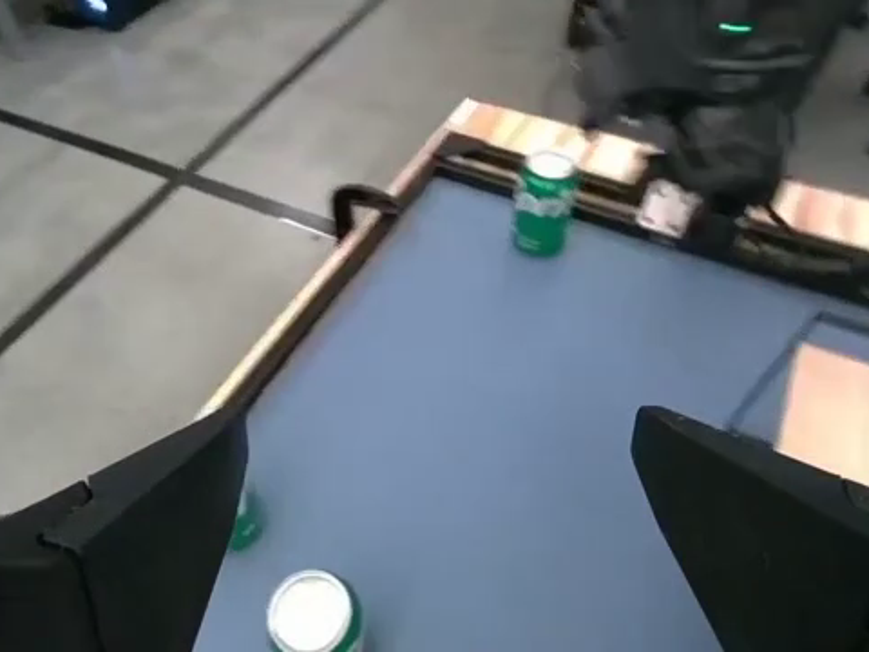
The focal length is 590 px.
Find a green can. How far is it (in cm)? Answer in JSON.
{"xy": [549, 178], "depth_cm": 62.2}
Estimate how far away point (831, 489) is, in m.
0.071
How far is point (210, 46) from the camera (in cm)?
287.8
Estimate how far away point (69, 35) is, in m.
3.059
